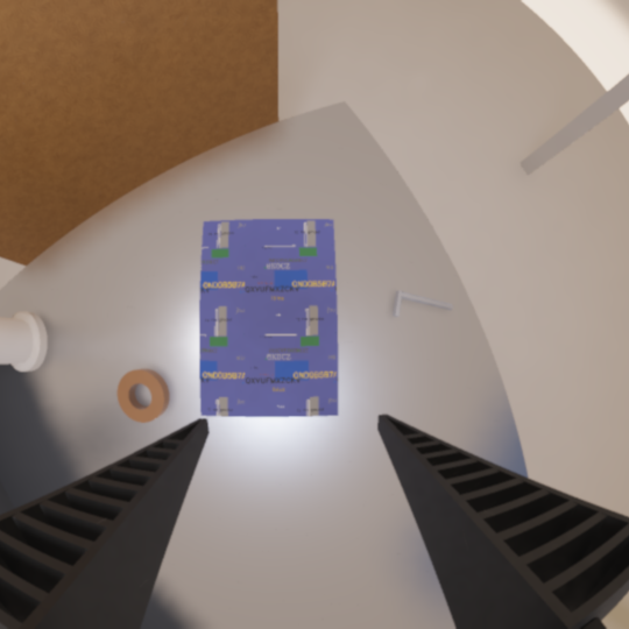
Along the gripper's pointing direction, would the roll of tape at (131, 397) lie beyond a 100 millimetres advance?
=> Yes.
Where does the book at (268, 318) sit relative to the end effector, in its frame, along all three axes? Give it in mm. Answer in a sentence.
=> For the jaws to reach the book at (268, 318), they need to travel 26 millimetres to the left, 8 millimetres up and 243 millimetres forward.
How far across, left or right, is the roll of tape at (131, 397) from the jaws? Give it in mm. Answer in a sentence.
=> To line the gripper up with the roll of tape at (131, 397), it needs to move 197 millimetres to the left.
